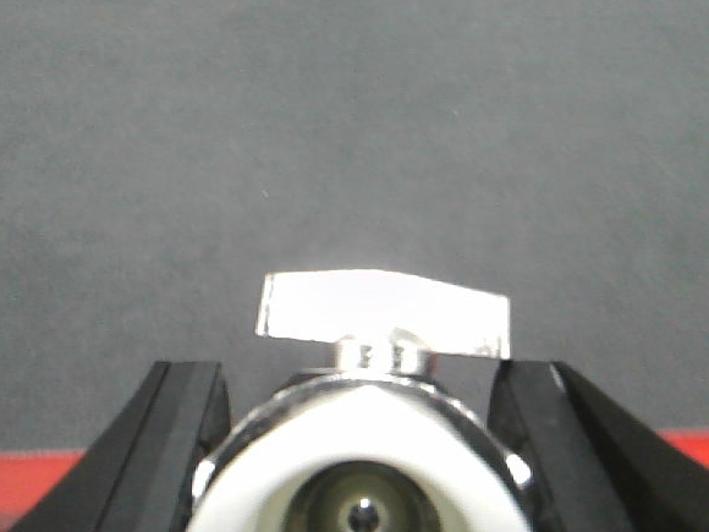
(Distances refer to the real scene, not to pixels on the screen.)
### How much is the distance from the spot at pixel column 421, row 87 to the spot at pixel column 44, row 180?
32.0 centimeters

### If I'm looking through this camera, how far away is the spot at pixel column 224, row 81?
56.9 centimeters

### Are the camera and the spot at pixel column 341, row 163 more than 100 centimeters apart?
no

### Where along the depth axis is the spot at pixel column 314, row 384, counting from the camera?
9.7 centimeters

